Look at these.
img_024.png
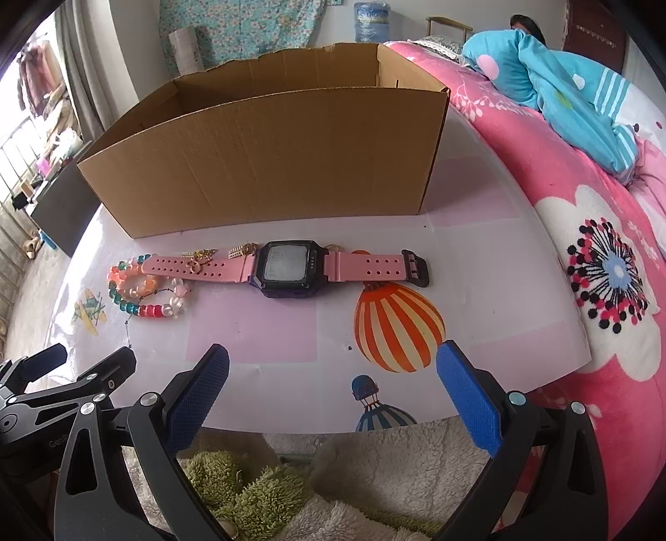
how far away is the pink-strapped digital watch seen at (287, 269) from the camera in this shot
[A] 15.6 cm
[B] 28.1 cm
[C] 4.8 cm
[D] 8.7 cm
[A]
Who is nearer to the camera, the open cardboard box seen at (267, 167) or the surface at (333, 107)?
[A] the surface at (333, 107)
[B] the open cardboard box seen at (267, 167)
[A]
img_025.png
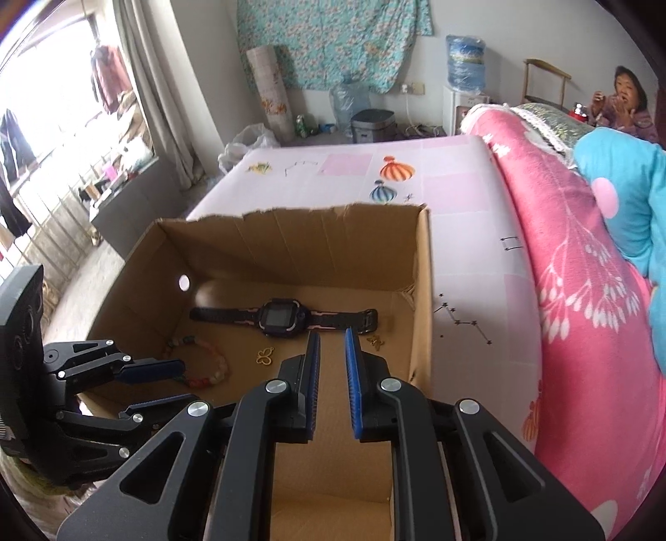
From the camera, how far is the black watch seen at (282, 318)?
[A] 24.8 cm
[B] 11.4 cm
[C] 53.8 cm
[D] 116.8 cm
[A]
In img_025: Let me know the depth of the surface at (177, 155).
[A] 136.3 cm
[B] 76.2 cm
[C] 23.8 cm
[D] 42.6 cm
[A]
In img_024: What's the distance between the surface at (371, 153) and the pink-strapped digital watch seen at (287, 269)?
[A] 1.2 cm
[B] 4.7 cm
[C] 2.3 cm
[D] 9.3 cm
[D]
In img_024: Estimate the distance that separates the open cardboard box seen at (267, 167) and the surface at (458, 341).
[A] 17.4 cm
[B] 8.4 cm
[A]
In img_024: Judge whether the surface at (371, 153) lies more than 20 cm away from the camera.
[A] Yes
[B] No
[B]
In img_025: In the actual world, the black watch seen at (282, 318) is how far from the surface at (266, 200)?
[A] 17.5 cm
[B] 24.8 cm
[B]
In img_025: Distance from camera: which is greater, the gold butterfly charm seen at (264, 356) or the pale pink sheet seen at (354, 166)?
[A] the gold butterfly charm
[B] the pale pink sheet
[B]
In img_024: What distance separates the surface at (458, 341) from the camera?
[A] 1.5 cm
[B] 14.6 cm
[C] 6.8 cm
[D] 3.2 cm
[B]
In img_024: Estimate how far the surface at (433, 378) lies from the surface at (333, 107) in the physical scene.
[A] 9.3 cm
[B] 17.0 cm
[B]
